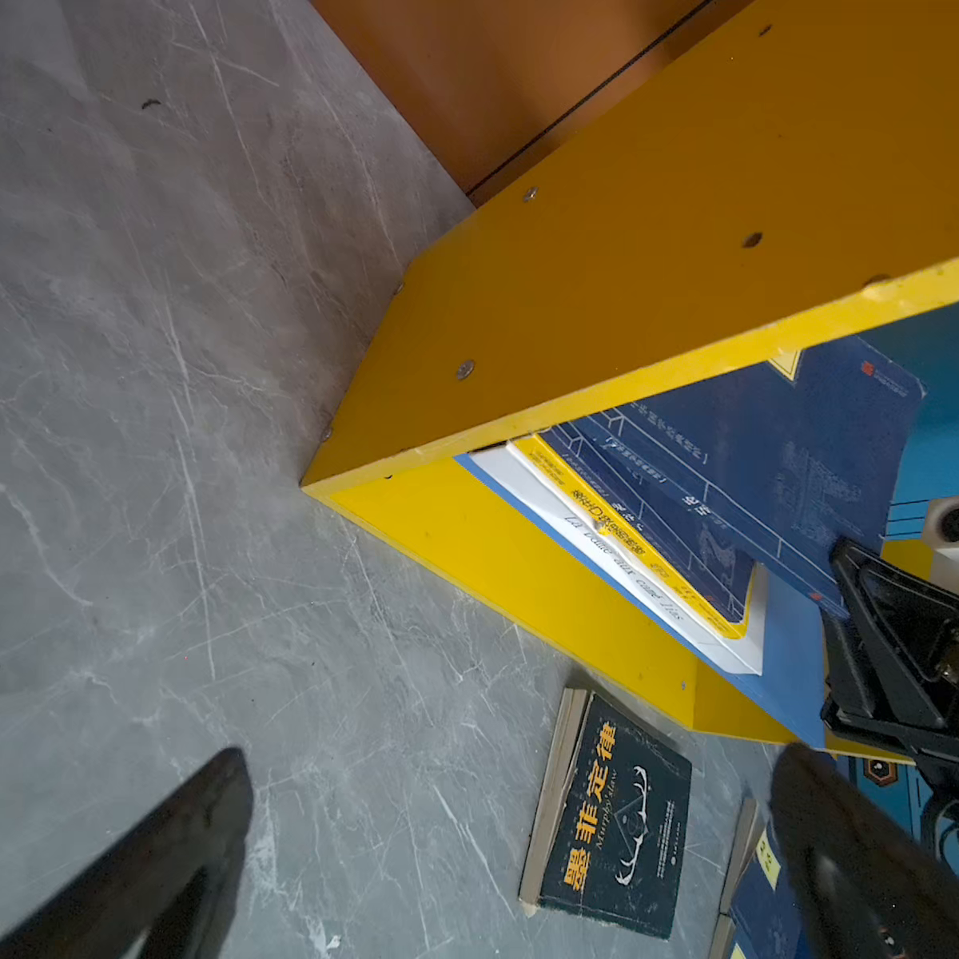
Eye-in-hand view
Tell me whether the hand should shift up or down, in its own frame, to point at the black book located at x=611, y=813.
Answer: down
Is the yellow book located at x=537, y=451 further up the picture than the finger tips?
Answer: yes
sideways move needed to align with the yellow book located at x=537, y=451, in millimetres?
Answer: 11 right
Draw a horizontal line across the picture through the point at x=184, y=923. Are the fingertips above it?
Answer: yes
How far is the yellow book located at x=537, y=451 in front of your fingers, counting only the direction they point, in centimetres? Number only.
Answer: 13.8
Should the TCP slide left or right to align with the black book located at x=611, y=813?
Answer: right
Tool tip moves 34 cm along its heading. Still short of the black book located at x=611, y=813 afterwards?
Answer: no
